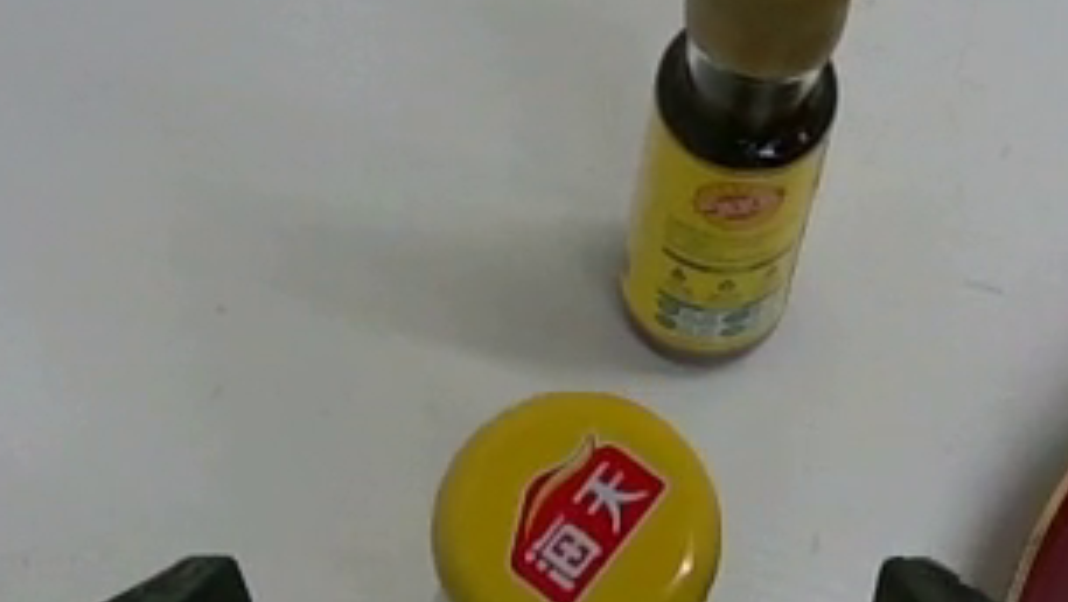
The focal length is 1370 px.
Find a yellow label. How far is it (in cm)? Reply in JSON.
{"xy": [712, 229], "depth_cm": 29.0}
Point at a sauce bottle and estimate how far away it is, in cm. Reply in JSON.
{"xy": [744, 78], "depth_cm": 24.5}
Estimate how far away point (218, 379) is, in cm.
35.9
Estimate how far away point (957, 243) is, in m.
0.376
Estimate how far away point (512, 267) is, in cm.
37.1
